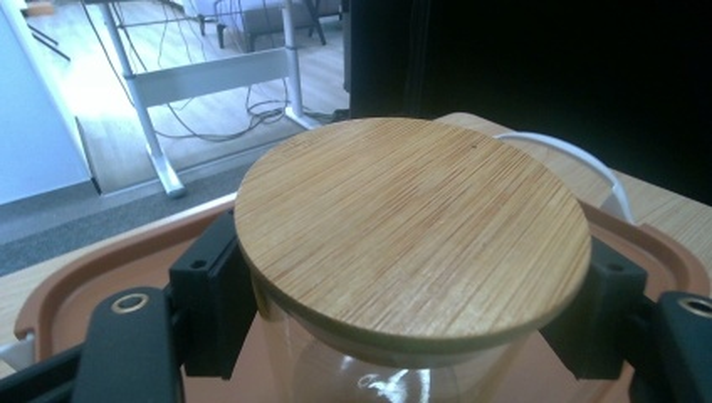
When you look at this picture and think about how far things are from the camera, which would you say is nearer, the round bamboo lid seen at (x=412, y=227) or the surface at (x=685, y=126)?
the round bamboo lid seen at (x=412, y=227)
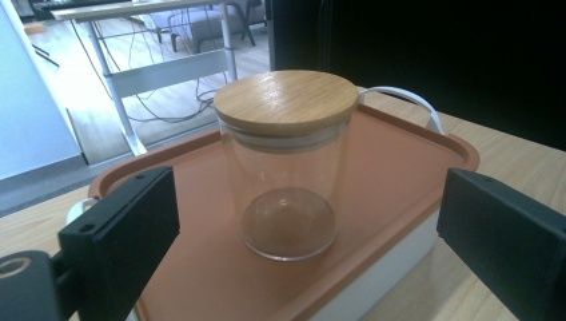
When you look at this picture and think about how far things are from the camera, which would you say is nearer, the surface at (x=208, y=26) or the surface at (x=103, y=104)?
the surface at (x=103, y=104)
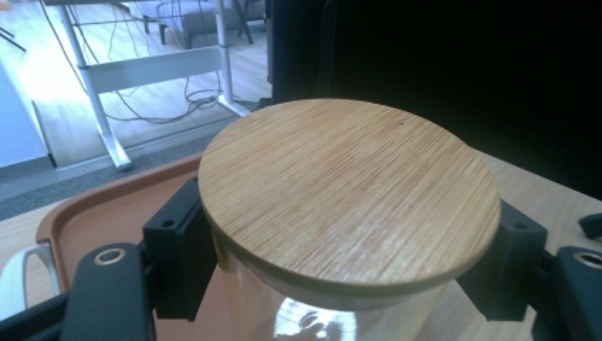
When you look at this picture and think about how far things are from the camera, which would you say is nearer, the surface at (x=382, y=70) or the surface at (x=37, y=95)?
the surface at (x=382, y=70)
